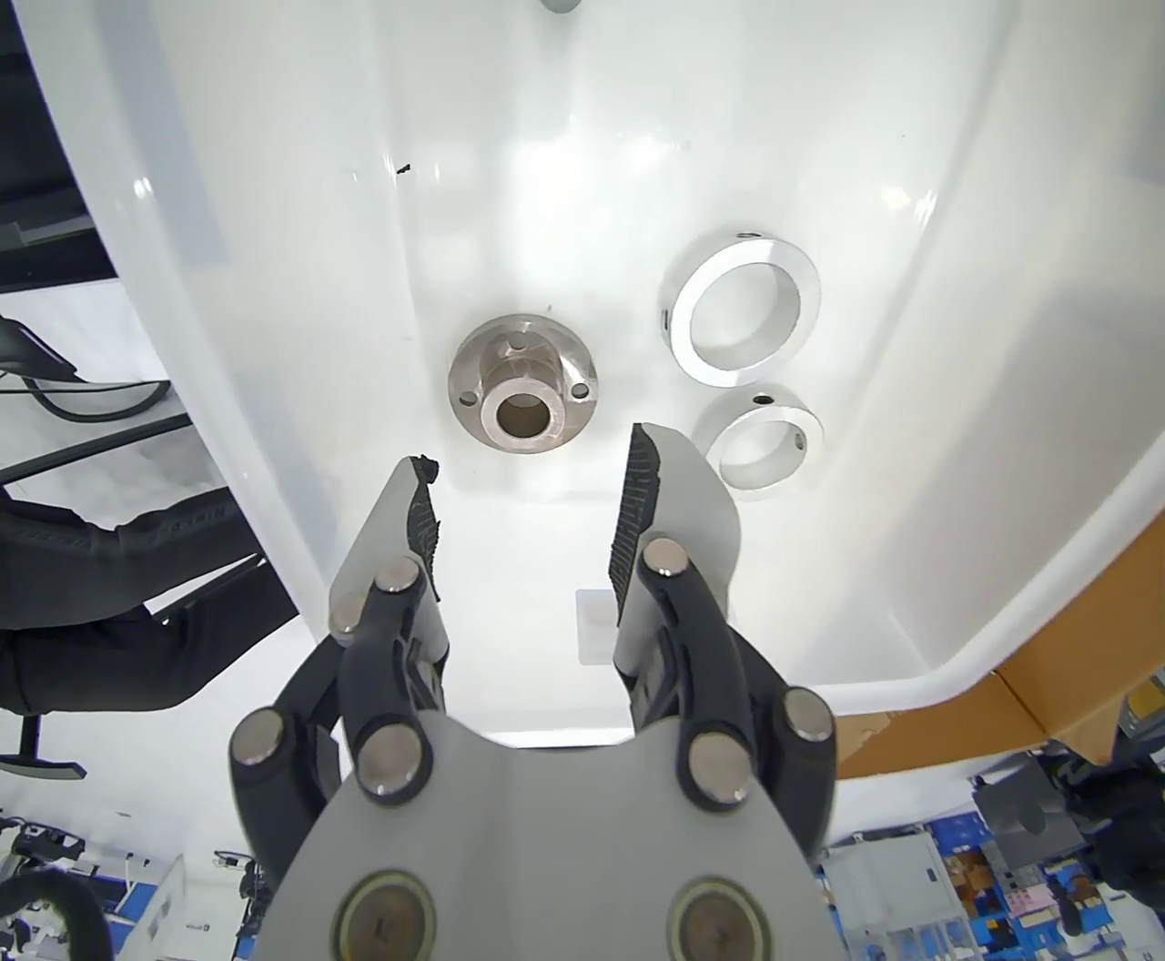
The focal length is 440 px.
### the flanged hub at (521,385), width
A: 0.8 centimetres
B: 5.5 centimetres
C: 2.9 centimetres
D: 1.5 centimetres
B

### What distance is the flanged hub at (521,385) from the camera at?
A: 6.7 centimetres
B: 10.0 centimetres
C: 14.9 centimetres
C

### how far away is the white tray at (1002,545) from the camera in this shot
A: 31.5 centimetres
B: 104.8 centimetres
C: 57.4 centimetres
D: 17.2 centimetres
D

